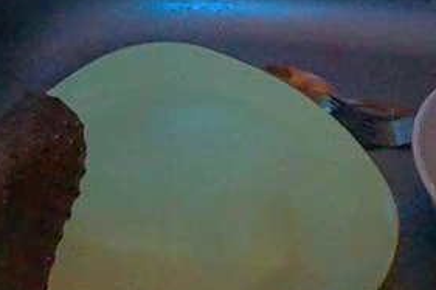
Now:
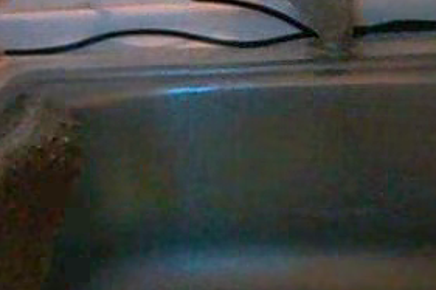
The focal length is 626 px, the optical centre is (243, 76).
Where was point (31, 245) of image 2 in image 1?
on the gripper
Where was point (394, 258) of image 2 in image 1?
[395, 10]
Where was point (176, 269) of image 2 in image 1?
[149, 6]
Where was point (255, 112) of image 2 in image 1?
out of view
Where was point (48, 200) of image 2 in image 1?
on the gripper
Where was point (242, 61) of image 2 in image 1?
out of view
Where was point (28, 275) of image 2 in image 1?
on the gripper
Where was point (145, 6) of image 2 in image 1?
out of view
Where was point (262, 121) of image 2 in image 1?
out of view
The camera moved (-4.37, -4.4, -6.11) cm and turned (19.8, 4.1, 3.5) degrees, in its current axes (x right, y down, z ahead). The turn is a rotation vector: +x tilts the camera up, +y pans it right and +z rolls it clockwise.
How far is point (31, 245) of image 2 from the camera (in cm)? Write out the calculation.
Match in image 1: it moves with the camera, so can't triangulate
Depth by eye ≈ 8.0 cm
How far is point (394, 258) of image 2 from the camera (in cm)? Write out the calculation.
Match in image 1: (395, 10)
Lens distortion: small
Corrected for the turn = (395, 10) rotated by (-19.8, -4.1, -3.5) degrees = (353, 221)
Parallax in x = 353 - 394 = -41 px
Pixels from centre = 353 - 243 = 110 px
Depth = (focal length · move right - pixels from centre · move ahead) / parallax = (626 · (-4.37) - 110 · (-6.11)) / (-41) = (-2735.62 - (-672.1)) / (-41) = -2063.52 / (-41) = 50.3 cm
